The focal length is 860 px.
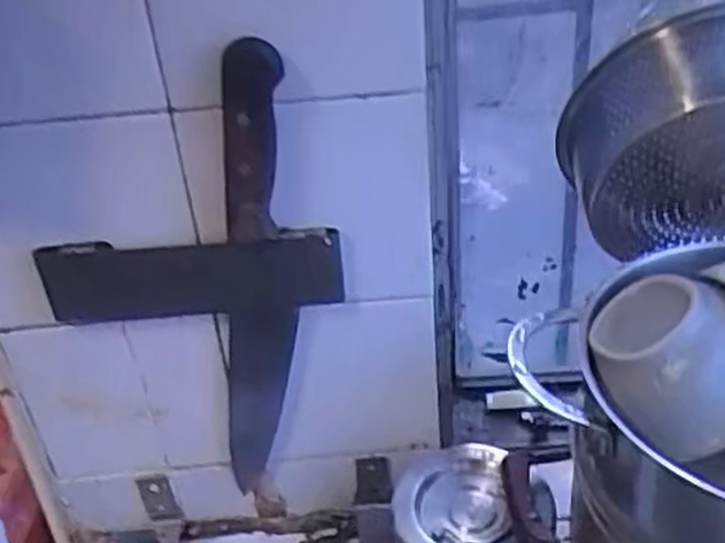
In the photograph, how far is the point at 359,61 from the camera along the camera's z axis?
1.969 ft

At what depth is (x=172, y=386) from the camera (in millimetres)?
633

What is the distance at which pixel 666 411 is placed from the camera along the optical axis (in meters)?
0.498

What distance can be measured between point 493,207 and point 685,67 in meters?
0.214

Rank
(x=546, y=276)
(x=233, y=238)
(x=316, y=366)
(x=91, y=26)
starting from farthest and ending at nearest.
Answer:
(x=546, y=276)
(x=316, y=366)
(x=233, y=238)
(x=91, y=26)

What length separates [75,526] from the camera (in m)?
0.712

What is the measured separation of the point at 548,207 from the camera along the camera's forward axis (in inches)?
27.43

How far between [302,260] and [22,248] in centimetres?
17.9

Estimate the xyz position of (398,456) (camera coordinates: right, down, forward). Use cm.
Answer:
(2.8, 14.4, 67.3)

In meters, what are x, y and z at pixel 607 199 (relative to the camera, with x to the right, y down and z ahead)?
(0.169, -0.050, 0.597)

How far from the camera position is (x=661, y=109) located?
0.530m

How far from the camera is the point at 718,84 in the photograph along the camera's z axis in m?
0.518

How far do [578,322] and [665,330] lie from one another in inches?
3.21

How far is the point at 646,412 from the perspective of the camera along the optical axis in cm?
50.4

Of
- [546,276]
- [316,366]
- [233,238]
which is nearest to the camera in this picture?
[233,238]

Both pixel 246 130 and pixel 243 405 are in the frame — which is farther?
pixel 243 405

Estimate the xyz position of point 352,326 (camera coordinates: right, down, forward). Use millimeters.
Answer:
(-7, 39, 613)

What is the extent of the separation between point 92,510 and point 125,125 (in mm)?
342

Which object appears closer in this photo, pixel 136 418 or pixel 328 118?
pixel 328 118

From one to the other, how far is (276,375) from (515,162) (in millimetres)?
250

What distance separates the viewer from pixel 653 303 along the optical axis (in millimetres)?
525

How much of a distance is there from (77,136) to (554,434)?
45.1 centimetres

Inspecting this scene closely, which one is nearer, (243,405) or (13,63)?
(13,63)
